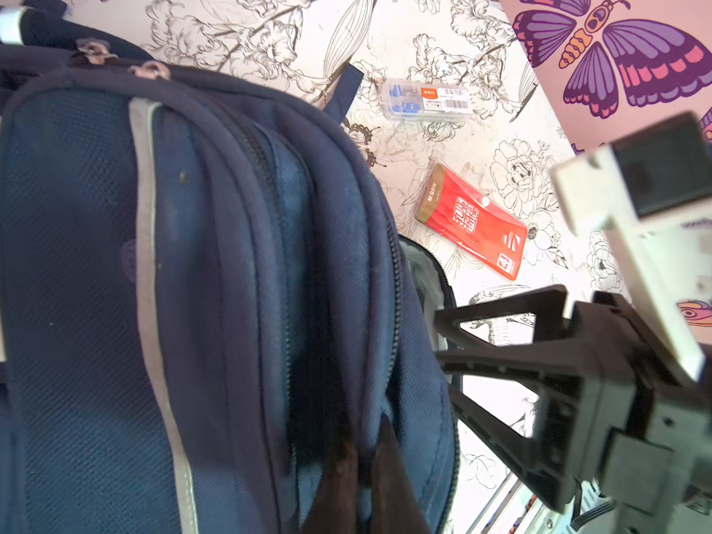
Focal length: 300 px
(1) Which is the more distant of the red packet at pixel column 470, row 221 and the student bag at pixel column 91, row 277?
Solution: the red packet
(2) Is the spot at column 8, row 154 more distant from the camera than 3 in?
Solution: yes
(3) What's the camera depth reading for the spot at column 507, row 108?
Solution: about 17.2 in
(4) Now find how far the student bag at pixel column 91, row 277 is from the red packet at pixel column 470, row 221.
Solution: about 14.3 in
(5) How far away does the spot at column 18, row 95 sit from the point where this was shot?
Solution: about 4.3 in
(6) what depth is the spot at column 279, row 171 at
Solution: about 3.5 in
(7) camera to the spot at column 135, row 361 distance pls
Solution: about 4.5 in
(8) If you stretched a string from the spot at column 8, row 154 straight to the spot at column 196, row 487, how long would it be?
Solution: about 5.4 in
